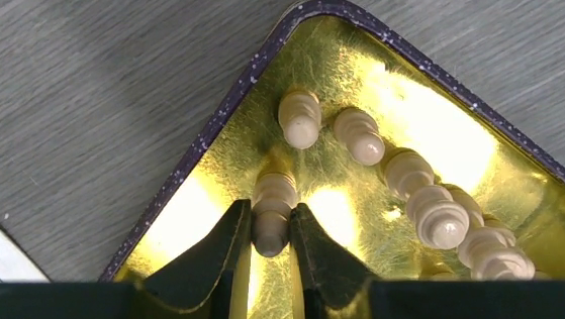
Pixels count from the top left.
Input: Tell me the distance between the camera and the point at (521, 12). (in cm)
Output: The camera is 15.6 cm from the point at (521, 12).
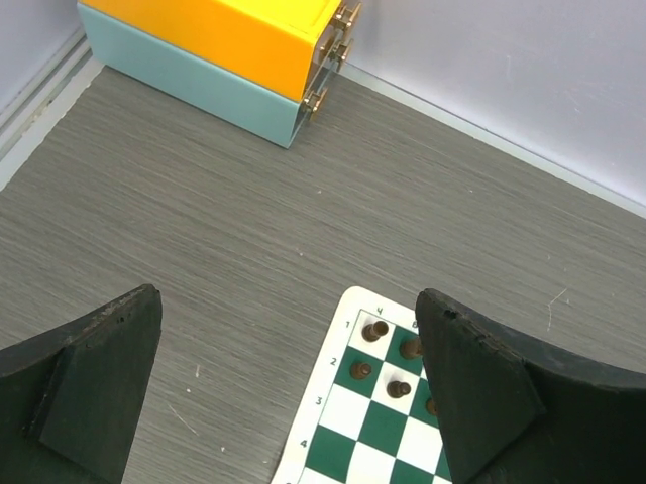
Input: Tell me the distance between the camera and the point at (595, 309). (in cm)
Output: The camera is 47.4 cm from the point at (595, 309).
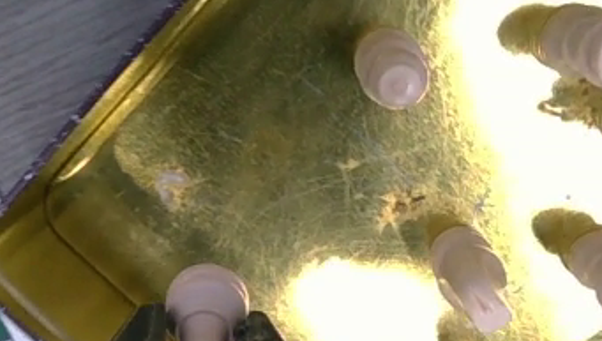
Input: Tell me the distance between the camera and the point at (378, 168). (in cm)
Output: The camera is 21.3 cm from the point at (378, 168).
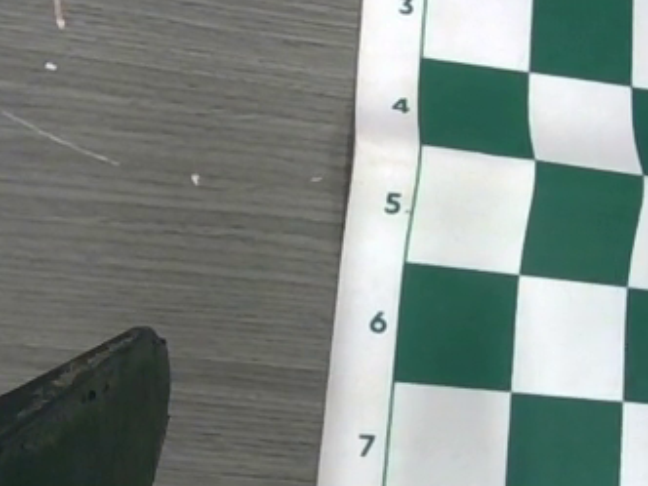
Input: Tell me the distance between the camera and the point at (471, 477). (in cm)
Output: The camera is 24.8 cm from the point at (471, 477).
